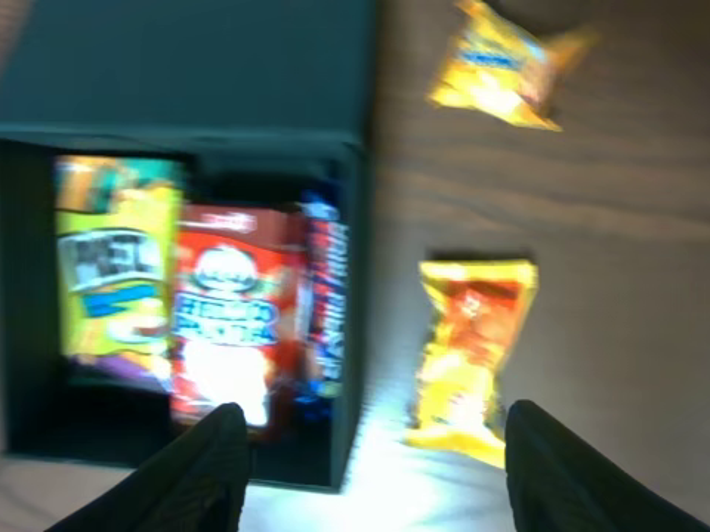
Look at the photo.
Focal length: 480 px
To carry the lid over to the yellow packet @ 482,293, should the arm head toward the right side of the frame?
=> Yes.
Would the NumPy slice img[:, img.shape[1] // 2:] include the lid?
=> No.
